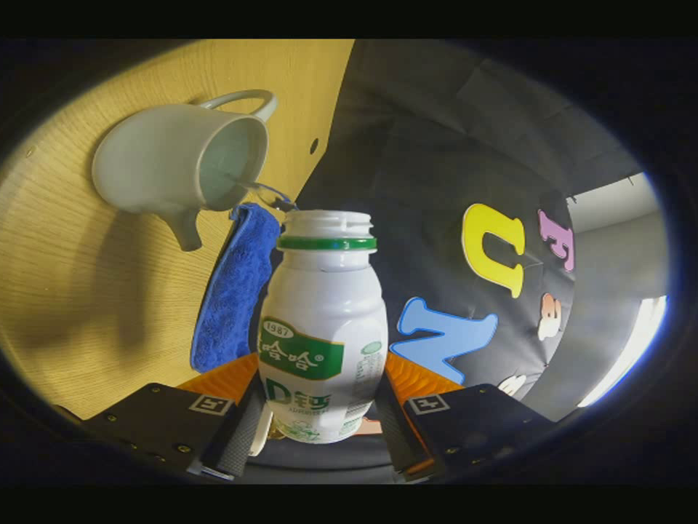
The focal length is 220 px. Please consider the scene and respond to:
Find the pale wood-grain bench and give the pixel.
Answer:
(80, 306)

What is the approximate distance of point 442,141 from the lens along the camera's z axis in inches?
22.66

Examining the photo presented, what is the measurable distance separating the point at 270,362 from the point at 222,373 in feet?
0.117

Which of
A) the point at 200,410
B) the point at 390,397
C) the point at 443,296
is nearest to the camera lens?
the point at 200,410

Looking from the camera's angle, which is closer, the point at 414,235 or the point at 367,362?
the point at 367,362

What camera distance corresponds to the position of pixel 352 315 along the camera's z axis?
0.080 m

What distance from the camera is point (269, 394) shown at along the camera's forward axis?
9.0 cm

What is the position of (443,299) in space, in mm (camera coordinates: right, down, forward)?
(277, 113, 580)

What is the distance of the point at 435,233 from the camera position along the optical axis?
23.64 inches

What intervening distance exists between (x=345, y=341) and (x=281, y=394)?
0.049 m

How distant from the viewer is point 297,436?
8.9 centimetres

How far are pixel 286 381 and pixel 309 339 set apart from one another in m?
0.031

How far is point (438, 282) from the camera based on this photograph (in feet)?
1.903

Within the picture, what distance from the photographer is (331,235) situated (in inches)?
3.20

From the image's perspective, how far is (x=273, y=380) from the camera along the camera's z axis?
8.5cm

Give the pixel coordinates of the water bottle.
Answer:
[322,335]

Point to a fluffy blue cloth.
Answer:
(235, 287)

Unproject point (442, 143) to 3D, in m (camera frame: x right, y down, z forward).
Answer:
(0.353, -0.465, 0.579)

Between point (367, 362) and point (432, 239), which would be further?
point (432, 239)

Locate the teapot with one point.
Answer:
(178, 169)

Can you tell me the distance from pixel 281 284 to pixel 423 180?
0.673m
